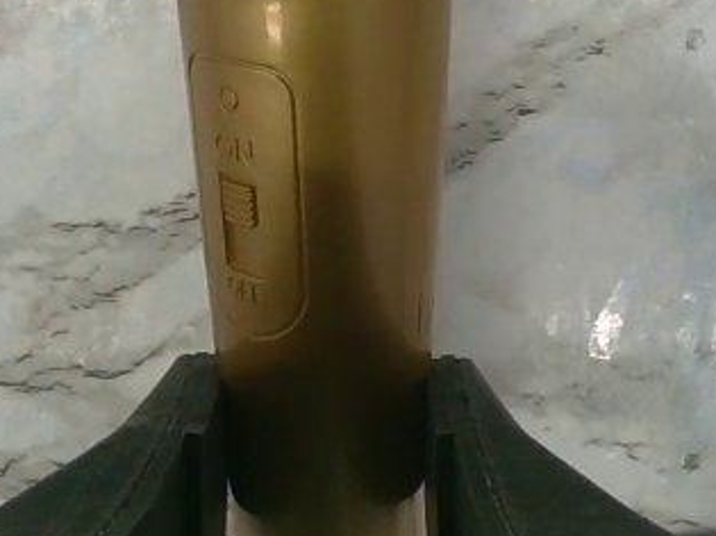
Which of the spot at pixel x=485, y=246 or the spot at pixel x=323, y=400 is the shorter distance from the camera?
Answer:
the spot at pixel x=323, y=400
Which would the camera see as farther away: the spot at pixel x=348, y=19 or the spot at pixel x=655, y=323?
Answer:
the spot at pixel x=655, y=323
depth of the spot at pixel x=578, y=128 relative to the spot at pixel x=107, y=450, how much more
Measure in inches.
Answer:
2.0 inches
